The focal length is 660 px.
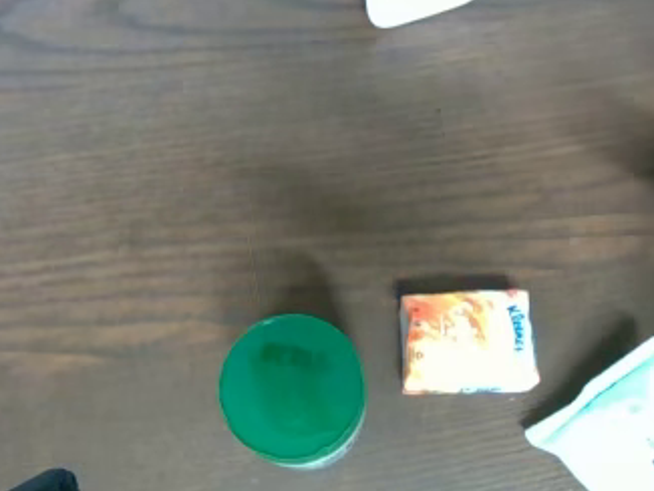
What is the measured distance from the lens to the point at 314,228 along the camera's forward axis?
1.330 ft

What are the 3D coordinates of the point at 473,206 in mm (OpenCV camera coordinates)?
(92, -24, 405)

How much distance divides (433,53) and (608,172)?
14.2 cm

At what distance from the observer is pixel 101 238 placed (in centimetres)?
41.0

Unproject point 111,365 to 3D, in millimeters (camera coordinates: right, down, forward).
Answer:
(-122, 69, 381)

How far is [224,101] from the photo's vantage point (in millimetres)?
440

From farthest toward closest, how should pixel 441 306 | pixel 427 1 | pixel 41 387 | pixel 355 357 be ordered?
pixel 427 1 > pixel 41 387 > pixel 441 306 > pixel 355 357

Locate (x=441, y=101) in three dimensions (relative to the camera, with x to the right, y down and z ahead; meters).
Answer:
(0.077, -0.095, 0.433)

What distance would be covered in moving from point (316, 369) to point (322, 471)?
9.2cm

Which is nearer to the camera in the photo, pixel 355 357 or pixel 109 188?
pixel 355 357

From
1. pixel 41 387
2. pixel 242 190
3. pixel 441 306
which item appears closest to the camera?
pixel 441 306

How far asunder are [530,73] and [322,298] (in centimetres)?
20.9

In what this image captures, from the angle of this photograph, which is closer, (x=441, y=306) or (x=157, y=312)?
(x=441, y=306)

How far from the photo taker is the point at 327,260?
15.64 inches

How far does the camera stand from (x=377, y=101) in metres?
0.43

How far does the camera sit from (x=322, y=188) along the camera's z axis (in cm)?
41.5

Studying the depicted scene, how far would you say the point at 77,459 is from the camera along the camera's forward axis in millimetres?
363

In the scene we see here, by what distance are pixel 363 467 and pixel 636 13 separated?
1.193 feet

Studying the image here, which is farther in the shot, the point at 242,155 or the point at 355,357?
the point at 242,155

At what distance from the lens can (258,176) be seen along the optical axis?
16.52 inches

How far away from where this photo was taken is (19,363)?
384 millimetres

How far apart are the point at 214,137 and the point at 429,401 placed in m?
0.21

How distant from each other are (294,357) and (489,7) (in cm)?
30.3
